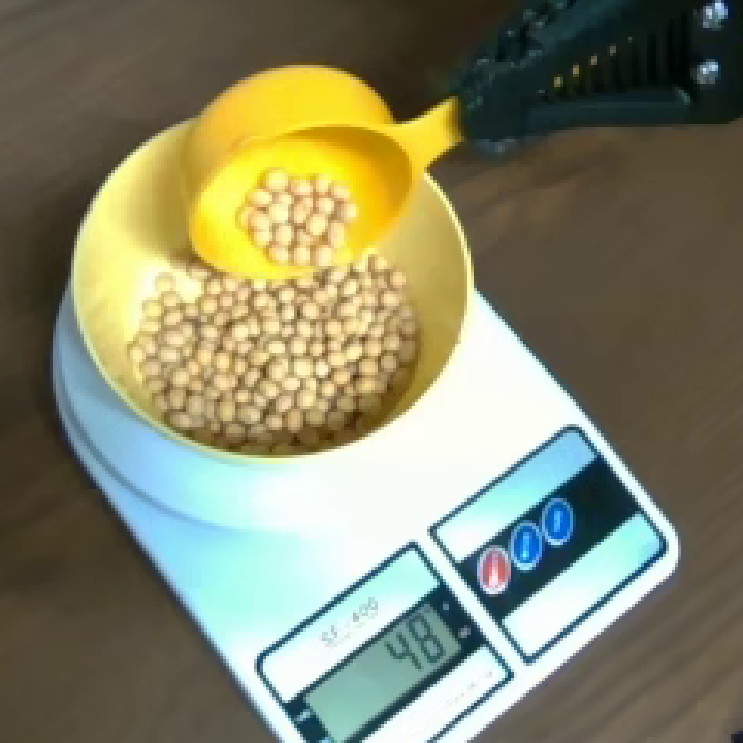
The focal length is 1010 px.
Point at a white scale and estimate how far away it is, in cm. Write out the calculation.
Pixel: (400, 574)
Edge pixels: (175, 591), (514, 336)
Span in pixels = sqrt((514 - 175)**2 + (591 - 336)**2) = 424 px
Real span ~ 15.1 cm
Depth = focal length * real span / span in pixels = 1010 * 15.1 / 424 = 36.0 cm
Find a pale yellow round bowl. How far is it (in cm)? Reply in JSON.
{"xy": [137, 215], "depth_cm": 32.0}
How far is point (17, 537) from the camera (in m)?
0.354
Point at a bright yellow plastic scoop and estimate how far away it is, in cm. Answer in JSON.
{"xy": [295, 122], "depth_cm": 27.4}
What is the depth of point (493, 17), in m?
0.446
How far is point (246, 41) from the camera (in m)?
0.434
